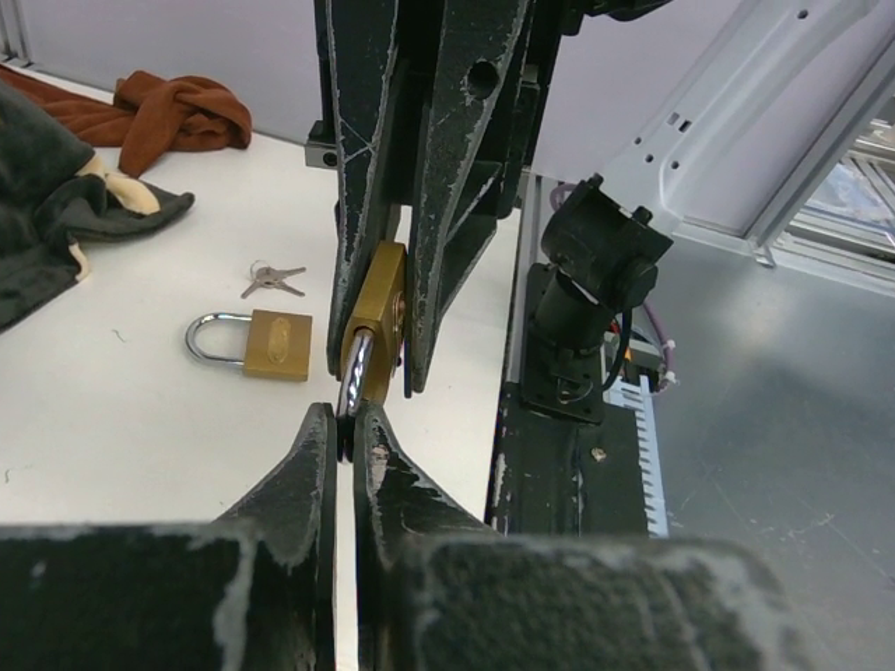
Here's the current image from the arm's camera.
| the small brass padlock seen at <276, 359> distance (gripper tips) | 327 millimetres |
